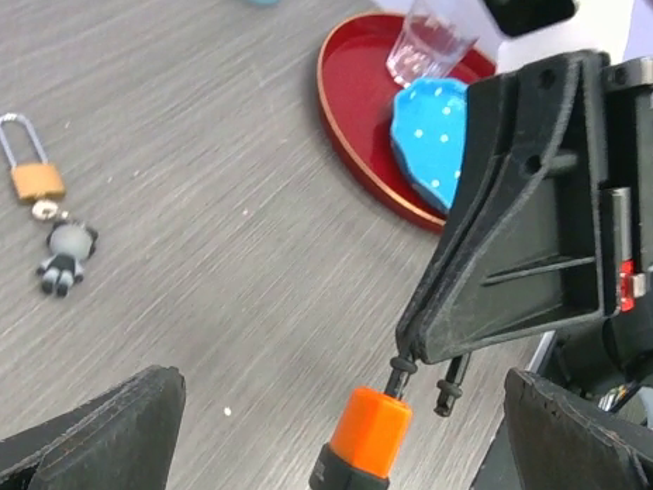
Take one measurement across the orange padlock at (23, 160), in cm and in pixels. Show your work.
Physical span ≈ 2.7 cm
Edge pixels: (10, 167), (44, 150)
Span in the image = √((44 − 10)² + (167 − 150)²) = 38 px
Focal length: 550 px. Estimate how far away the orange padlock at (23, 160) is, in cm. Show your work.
Distance from the camera = focal length × physical span ÷ span in the image = 550 × 2.7 ÷ 38 = 39.1 cm
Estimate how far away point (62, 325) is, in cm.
36.9
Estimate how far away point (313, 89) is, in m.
0.568
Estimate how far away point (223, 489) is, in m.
0.370
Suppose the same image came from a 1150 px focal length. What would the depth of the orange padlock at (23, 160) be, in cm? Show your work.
Distance from the camera = focal length × physical span ÷ span in the image = 1150 × 2.7 ÷ 38 = 81.7 cm
